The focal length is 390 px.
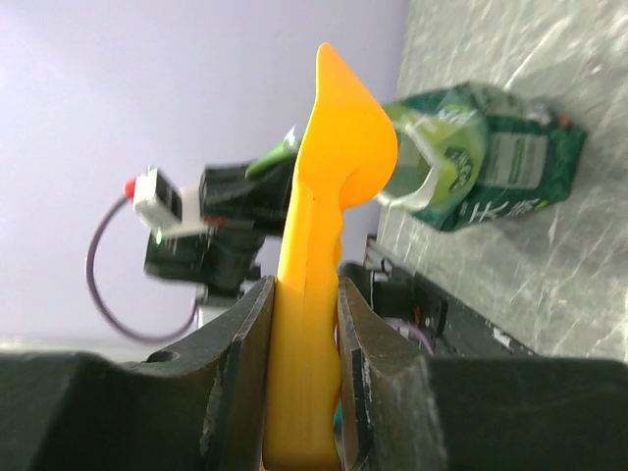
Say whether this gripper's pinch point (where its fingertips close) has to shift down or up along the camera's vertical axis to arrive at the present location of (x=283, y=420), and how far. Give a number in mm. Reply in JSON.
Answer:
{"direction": "down", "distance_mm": 33}

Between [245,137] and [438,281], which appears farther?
[245,137]

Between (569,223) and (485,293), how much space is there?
0.14 metres

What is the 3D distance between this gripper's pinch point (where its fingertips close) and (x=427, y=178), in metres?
0.17

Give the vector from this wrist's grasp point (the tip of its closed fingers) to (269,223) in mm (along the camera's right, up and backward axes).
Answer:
(-49, 29, -254)

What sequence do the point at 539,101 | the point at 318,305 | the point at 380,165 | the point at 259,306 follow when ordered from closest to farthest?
1. the point at 259,306
2. the point at 318,305
3. the point at 380,165
4. the point at 539,101

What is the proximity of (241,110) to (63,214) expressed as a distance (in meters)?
0.42

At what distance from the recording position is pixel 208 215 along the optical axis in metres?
0.38

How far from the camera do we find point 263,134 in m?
0.82

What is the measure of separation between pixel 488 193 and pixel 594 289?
0.371 ft

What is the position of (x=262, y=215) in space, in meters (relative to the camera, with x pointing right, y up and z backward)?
(-0.060, 0.019, -0.396)

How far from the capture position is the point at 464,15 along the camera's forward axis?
545 millimetres

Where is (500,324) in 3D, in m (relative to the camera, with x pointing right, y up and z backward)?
(0.194, -0.098, -0.414)

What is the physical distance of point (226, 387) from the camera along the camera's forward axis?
67 mm

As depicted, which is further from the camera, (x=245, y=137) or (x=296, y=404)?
(x=245, y=137)

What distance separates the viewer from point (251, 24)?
0.78m

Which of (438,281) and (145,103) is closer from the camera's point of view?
(438,281)

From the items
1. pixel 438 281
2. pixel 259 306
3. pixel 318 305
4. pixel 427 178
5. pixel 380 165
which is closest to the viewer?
pixel 259 306

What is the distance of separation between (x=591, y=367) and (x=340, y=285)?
9.5 cm

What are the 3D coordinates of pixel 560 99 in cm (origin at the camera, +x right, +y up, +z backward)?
(22.2, 12.5, -35.4)

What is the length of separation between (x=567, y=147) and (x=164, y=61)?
0.74 meters

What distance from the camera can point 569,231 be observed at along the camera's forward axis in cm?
33.3

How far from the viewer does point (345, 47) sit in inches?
32.16

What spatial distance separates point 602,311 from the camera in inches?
11.60

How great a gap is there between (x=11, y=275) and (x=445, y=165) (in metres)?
0.90

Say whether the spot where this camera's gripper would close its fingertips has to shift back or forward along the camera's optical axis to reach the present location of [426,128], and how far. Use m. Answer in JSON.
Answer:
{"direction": "forward", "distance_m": 0.147}

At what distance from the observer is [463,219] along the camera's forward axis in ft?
1.21
